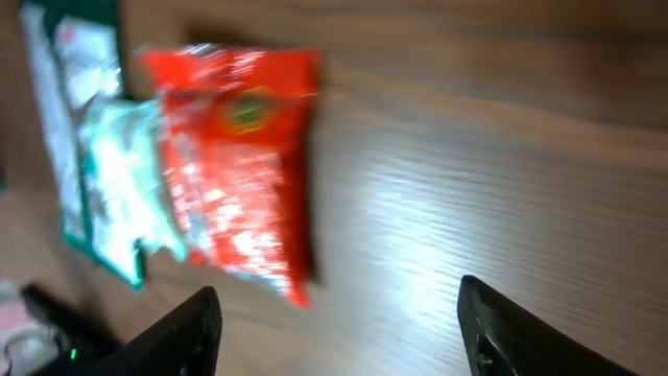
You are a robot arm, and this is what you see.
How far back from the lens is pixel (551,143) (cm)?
14.3 centimetres
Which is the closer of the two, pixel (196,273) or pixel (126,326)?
Pixel (196,273)
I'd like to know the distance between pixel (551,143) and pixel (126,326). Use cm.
50.9 centimetres
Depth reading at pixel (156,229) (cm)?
28.6 centimetres
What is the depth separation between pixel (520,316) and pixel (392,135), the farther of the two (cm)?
10.7 centimetres
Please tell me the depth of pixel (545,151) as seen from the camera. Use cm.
14.5 centimetres
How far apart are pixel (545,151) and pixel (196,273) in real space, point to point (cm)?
29.0 centimetres
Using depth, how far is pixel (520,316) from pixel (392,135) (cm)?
12.0 centimetres
